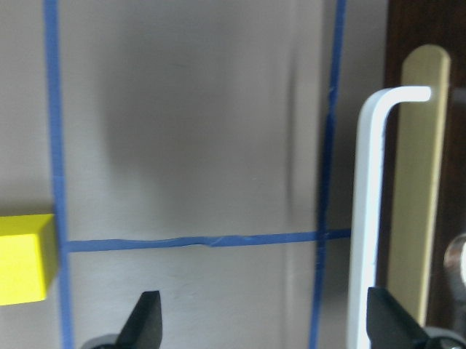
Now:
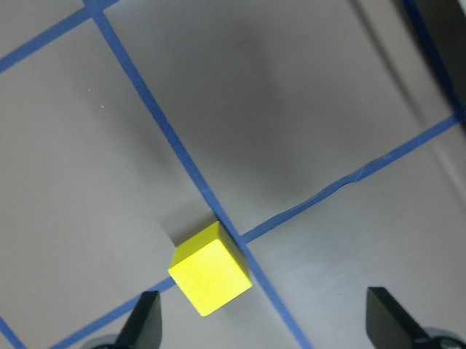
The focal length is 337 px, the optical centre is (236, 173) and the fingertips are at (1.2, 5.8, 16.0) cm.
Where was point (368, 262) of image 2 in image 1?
[177, 325]
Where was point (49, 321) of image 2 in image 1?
out of view
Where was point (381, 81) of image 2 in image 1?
[278, 173]
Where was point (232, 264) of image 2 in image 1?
[35, 268]
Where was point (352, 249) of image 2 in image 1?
[170, 306]
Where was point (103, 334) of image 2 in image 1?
out of view
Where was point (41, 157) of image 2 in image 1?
out of view
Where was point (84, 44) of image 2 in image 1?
out of view
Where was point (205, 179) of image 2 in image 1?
[65, 167]
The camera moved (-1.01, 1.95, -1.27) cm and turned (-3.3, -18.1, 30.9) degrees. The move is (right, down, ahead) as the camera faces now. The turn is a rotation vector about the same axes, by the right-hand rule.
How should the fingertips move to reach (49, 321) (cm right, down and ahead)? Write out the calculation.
Match in image 1: out of view, so can't triangulate
Depth ≈ 32.6 cm
Right of the camera = (x − centre x) × depth ÷ focal length = (49 − 236) × 32.6 ÷ 337 = -18.1 cm
Down from the camera = (y − centre y) × depth ÷ focal length = (321 − 173) × 32.6 ÷ 337 = 14.3 cm
Offset = (right, down, depth) − fingertips = (-18.1, 14.3, 32.6) − (1.2, 5.8, 16.0) = (-19.3, 8.5, 16.6) cm
Between the fingers? no
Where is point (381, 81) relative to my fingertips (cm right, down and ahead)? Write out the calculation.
Match in image 1: (278, 173)
Lens distortion: small
Corrected for the turn = (278, 173) rotated by (3.3, 18.1, -30.9) degrees = (377, 100)
Disparity in y = 100 − 81 = 19 px
Pixels from centre = 100 − 173 = -73 px
Depth = (focal length × move down − pixels from centre × move ahead) ÷ disparity = (337 × 1.95 − (-73) × (-1.27)) ÷ 19 = (657.15 − 92.71) ÷ 19 = 564.44 ÷ 19 = 29.7 cm
Right of the camera = (x − centre x) × depth ÷ focal length = (381 − 236) × 29.7 ÷ 337 = 12.8 cm
Down from the camera = (y − centre y) × depth ÷ focal length = (81 − 173) × 29.7 ÷ 337 = -8.1 cm
Offset = (right, down, depth) − fingertips = (12.8, -8.1, 29.7) − (1.2, 5.8, 16.0) = (11.6, -13.9, 13.7) cm
Between the fingers? no
